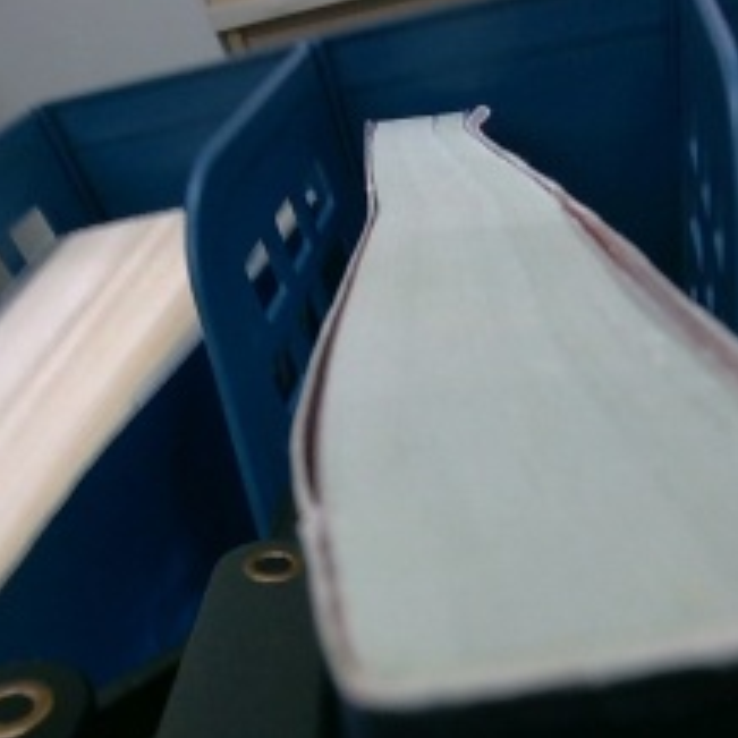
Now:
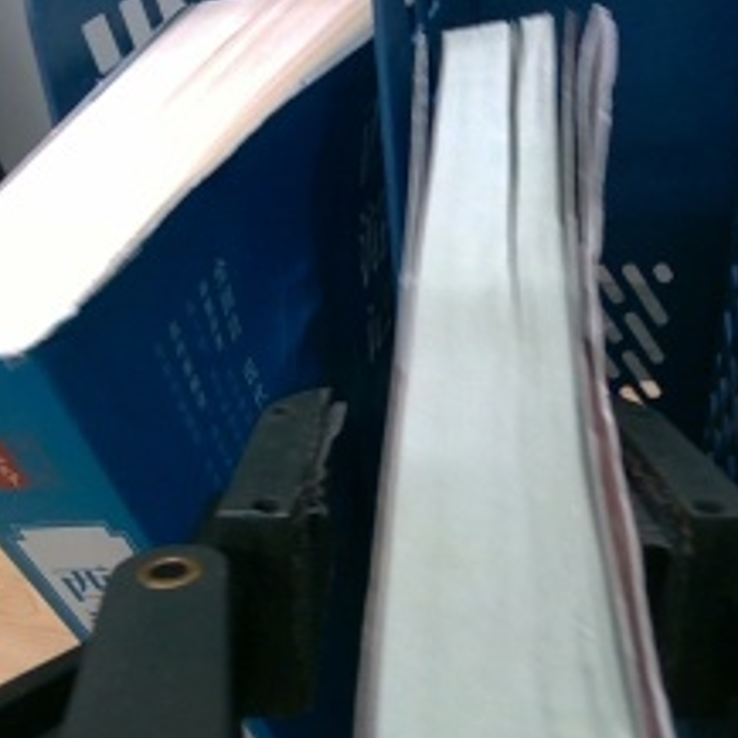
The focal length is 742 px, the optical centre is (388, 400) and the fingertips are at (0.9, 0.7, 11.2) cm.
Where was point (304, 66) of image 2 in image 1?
[133, 379]
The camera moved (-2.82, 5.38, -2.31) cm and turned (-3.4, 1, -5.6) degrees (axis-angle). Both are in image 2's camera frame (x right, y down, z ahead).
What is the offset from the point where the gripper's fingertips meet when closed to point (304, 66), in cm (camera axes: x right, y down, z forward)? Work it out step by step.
Same point in image 1: (133, 379)
Lens distortion: small
Without the rotation = (133, 379) rotated by (3.4, -1, 5.6) degrees = (123, 309)
Disparity in y = 309 - 66 = 243 px
Pixels from centre = 309 - 400 = -91 px
Depth = (focal length · move down - pixels from centre · move ahead) / disparity = (742 · 5.38 - (-91) · (-2.31)) / 243 = (3991.96 - 210.21) / 243 = 3781.75 / 243 = 15.6 cm
Right of the camera = (x - centre x) · depth / focal length = (304 - 388) · 15.6 / 742 = -1.8 cm
Down from the camera = (y - centre y) · depth / focal length = (66 - 400) · 15.6 / 742 = -7.0 cm
Offset = (right, down, depth) - fingertips = (-1.8, -7.0, 15.6) - (0.9, 0.7, 11.2) = (-2.7, -7.7, 4.4) cm
Between the fingers? no
